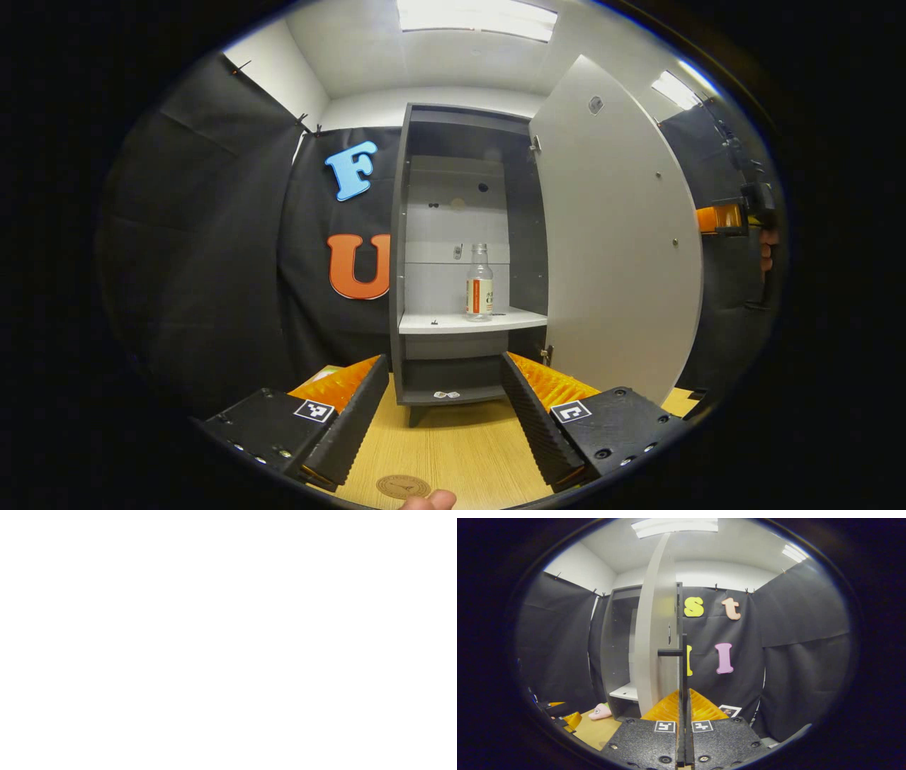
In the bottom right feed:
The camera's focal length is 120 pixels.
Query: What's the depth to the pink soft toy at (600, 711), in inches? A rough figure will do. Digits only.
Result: 20
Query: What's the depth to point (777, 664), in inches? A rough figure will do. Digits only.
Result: 28
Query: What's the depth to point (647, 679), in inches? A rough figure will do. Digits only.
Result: 4
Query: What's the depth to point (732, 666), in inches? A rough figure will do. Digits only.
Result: 36
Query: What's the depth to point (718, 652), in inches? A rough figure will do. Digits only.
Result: 37
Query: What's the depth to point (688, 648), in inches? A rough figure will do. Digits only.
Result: 39
